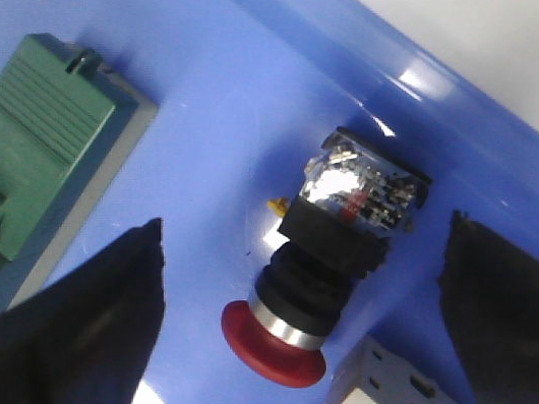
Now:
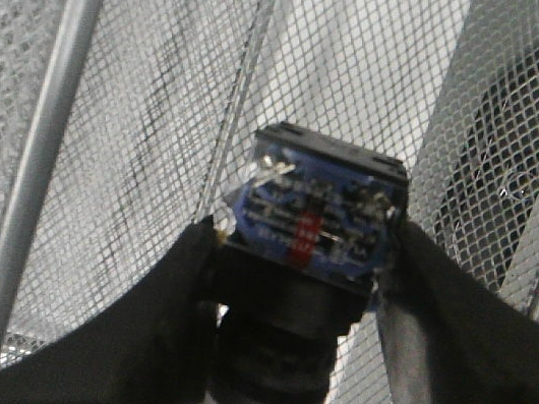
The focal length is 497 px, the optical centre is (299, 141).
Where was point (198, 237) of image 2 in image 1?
on the gripper
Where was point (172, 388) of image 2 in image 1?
on the gripper
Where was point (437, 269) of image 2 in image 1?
on the gripper
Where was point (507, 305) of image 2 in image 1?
on the gripper
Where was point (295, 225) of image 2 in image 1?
moved
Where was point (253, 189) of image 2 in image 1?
moved
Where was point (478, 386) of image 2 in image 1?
on the gripper
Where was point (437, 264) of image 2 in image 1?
on the gripper
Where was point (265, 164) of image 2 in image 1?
moved
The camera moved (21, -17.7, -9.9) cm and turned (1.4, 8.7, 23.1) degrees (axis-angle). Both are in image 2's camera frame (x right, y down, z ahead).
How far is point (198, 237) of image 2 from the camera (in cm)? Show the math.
Match in image 1: it moves with the camera, so can't triangulate
Depth ≈ 10.9 cm
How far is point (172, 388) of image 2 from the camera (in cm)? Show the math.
Match in image 1: it moves with the camera, so can't triangulate
Depth ≈ 8.2 cm
